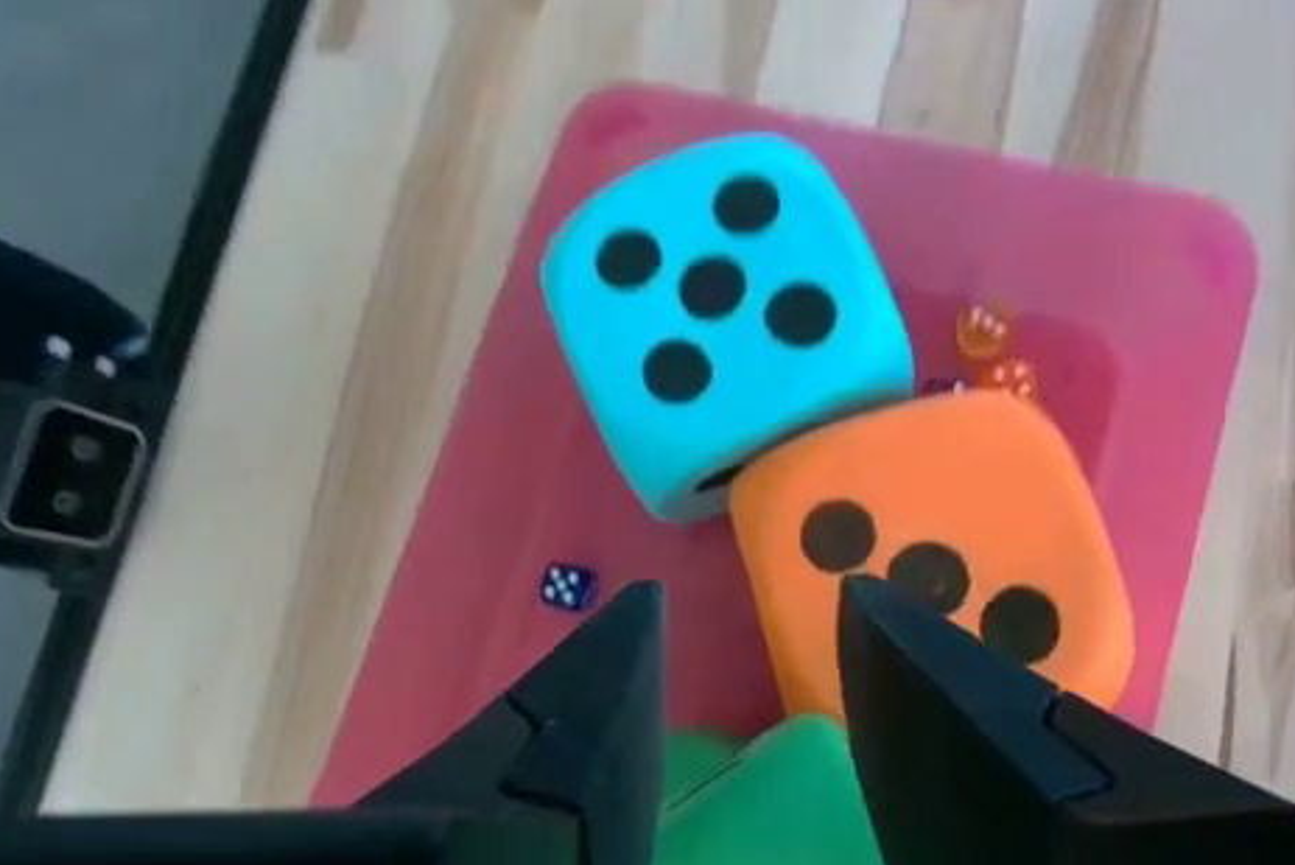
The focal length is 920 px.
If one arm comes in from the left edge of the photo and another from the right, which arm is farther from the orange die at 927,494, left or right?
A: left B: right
A: left

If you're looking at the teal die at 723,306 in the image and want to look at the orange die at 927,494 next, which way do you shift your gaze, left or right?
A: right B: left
A: right

